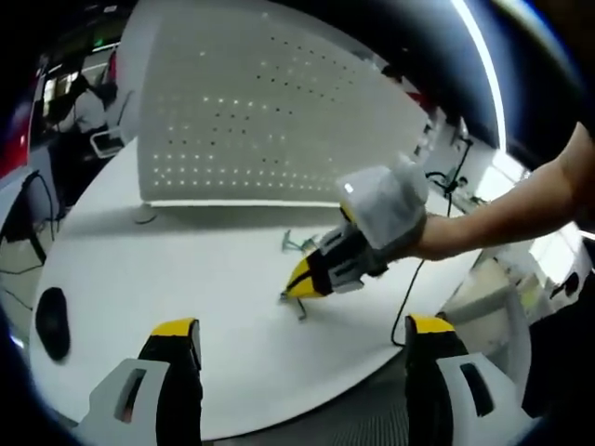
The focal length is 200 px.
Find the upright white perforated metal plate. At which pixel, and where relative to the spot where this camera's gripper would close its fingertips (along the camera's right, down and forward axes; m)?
[270,121], offset (-0.052, -0.242, 0.193)

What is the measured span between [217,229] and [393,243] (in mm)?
276

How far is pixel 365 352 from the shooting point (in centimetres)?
21.4

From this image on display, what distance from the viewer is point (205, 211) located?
0.351 metres

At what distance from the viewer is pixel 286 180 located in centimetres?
41.9

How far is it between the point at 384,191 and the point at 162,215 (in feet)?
1.171

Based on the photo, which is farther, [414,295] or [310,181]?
[310,181]

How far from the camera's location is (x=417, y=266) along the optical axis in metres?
0.420

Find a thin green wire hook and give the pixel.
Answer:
(301, 309)

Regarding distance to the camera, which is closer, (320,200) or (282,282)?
(282,282)

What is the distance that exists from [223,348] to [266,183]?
0.319m

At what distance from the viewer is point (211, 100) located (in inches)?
9.76

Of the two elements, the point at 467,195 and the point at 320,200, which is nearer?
the point at 320,200

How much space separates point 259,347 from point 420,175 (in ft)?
0.756

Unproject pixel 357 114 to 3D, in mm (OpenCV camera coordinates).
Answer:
(127, -252, 378)

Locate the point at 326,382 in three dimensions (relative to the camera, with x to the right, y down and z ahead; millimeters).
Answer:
(30, 174, 171)

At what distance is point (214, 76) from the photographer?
222 millimetres

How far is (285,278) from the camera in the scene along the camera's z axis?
0.286 meters

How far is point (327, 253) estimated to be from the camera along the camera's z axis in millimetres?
230
